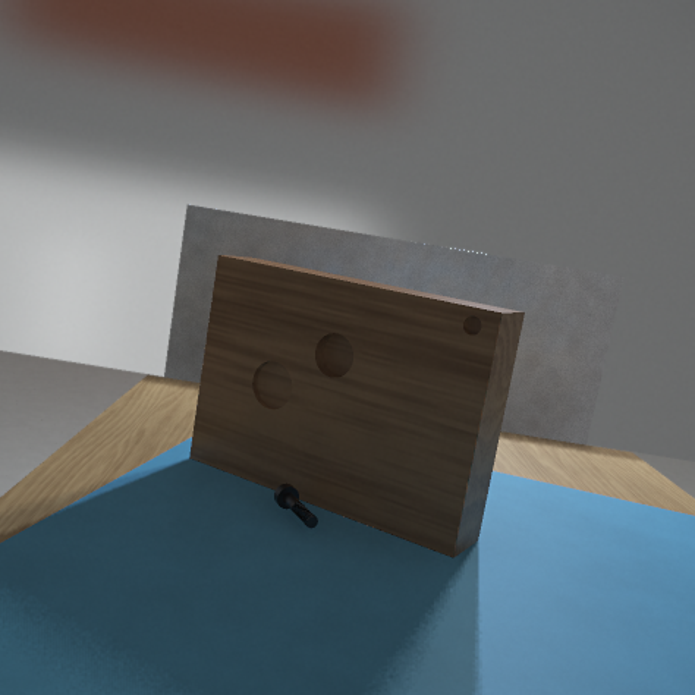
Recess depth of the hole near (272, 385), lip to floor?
0.6cm
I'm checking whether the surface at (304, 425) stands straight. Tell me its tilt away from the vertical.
0 degrees
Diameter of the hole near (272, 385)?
3.3cm
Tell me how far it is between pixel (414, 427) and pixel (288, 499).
9.3cm
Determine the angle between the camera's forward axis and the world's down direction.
82 degrees
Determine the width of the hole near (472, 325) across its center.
1.1cm
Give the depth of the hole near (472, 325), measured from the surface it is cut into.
0.6cm
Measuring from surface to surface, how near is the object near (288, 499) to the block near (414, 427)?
1.2cm
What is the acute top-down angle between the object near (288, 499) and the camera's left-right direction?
64 degrees
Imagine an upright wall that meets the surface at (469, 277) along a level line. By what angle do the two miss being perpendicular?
90 degrees
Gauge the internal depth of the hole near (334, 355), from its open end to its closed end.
1.1cm
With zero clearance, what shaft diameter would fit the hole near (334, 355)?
2.9cm
